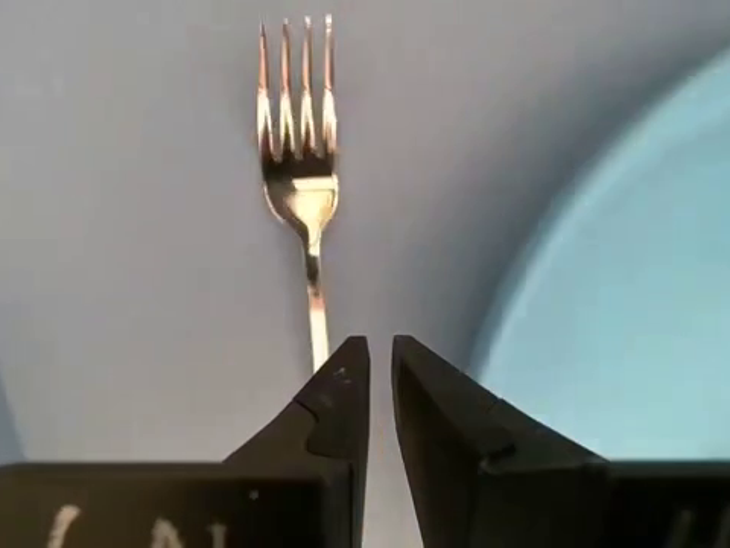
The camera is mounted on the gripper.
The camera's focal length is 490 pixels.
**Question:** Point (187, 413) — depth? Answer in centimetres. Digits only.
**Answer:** 15.6

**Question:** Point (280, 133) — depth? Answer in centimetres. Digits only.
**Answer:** 13.5

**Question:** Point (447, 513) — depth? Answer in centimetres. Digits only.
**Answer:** 7.1

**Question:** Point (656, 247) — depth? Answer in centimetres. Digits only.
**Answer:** 17.5

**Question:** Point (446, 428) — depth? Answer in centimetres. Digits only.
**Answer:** 6.9

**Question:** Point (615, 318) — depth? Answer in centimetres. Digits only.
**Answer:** 17.8

